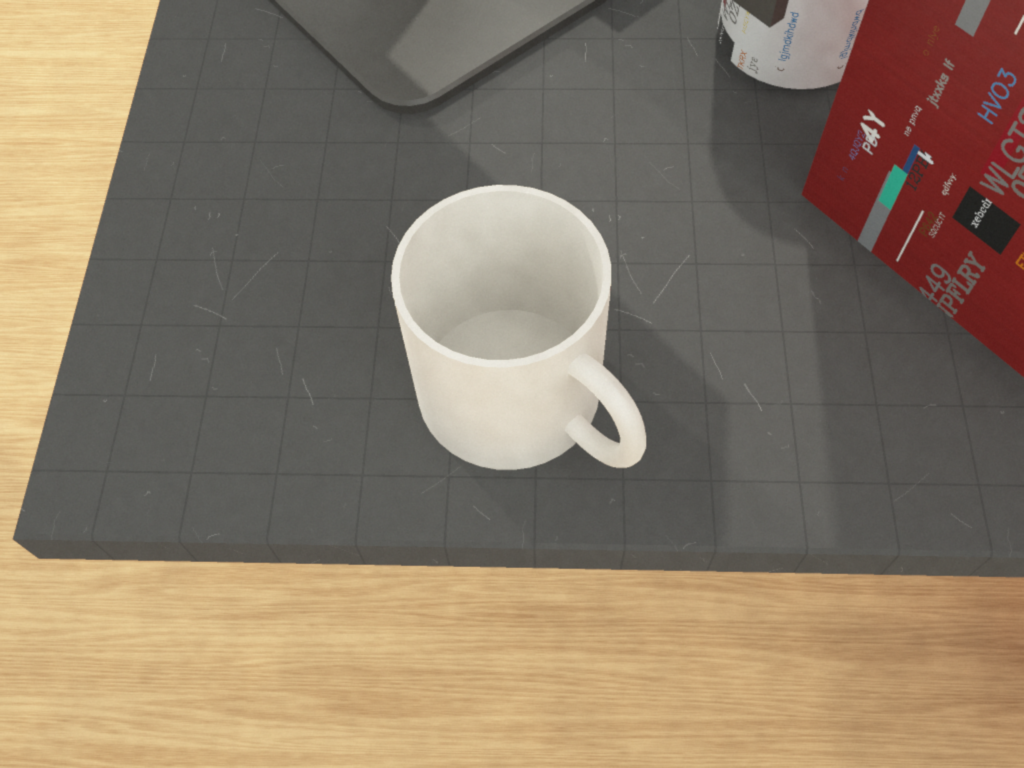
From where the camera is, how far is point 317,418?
1.529ft

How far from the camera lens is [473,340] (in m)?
0.48

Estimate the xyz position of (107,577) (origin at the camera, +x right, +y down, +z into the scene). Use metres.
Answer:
(-0.428, 0.205, 1.086)

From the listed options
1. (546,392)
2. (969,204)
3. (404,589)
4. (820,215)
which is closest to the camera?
(546,392)

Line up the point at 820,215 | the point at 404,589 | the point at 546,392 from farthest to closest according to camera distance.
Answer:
1. the point at 404,589
2. the point at 820,215
3. the point at 546,392

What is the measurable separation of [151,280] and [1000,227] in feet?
1.27

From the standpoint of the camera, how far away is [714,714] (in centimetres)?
100.2

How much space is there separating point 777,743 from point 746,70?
0.69 meters

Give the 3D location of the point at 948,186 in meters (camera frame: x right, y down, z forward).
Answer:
(0.185, -0.084, 0.434)

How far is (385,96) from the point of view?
1.789 ft

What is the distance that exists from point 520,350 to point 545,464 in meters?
0.06

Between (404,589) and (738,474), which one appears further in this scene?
(404,589)

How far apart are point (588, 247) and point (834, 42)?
0.685 ft

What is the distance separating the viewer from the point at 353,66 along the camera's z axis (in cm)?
55.6

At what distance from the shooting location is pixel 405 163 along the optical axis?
21.09 inches

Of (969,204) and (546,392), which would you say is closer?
(546,392)

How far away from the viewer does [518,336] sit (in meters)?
0.48

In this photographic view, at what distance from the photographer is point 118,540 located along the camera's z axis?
1.452 feet

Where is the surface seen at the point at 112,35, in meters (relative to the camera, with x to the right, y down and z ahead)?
(-0.573, -0.500, 1.471)

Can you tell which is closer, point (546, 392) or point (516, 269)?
point (546, 392)

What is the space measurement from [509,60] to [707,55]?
0.359 ft

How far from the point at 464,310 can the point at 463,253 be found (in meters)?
0.04

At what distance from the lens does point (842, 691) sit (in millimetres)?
1009
